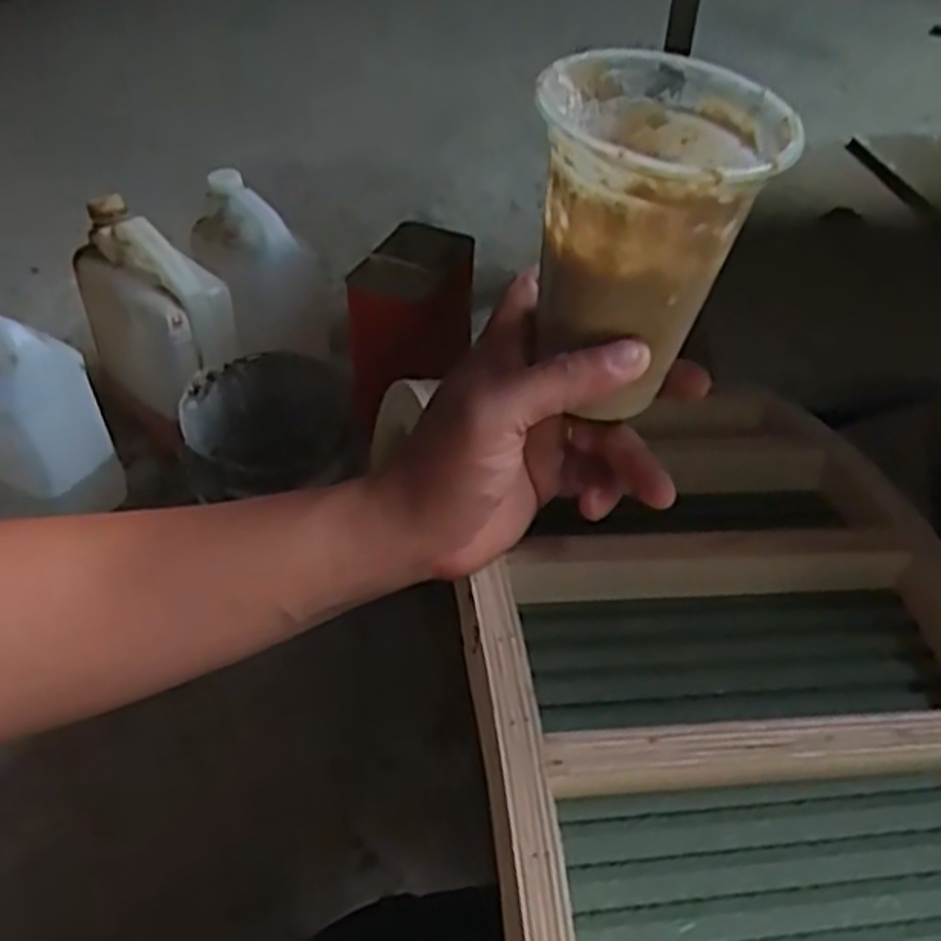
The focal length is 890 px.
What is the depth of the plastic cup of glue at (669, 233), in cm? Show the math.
Opposite edges: (627, 48), (627, 418)
True size ≈ 14.7 cm
Size in pixels = 418 − 48 = 370 px
Depth = focal length × true size ÷ size in pixels = 890 × 14.7 ÷ 370 = 35.4 cm
